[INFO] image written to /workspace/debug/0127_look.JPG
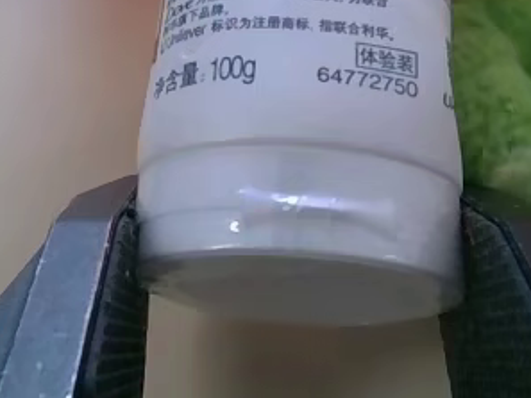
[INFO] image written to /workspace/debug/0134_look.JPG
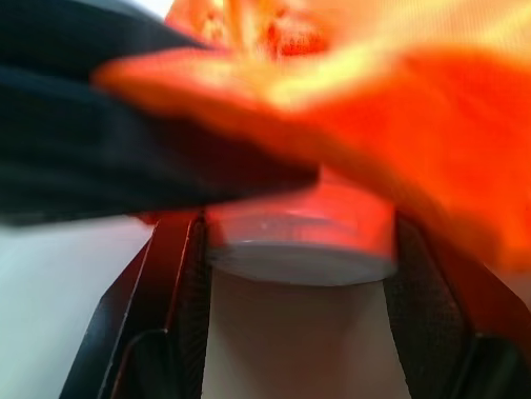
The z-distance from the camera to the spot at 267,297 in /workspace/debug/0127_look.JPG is nine centimetres.
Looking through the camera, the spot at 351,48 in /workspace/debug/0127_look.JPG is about eight centimetres away.
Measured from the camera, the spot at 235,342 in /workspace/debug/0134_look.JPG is nine centimetres away.
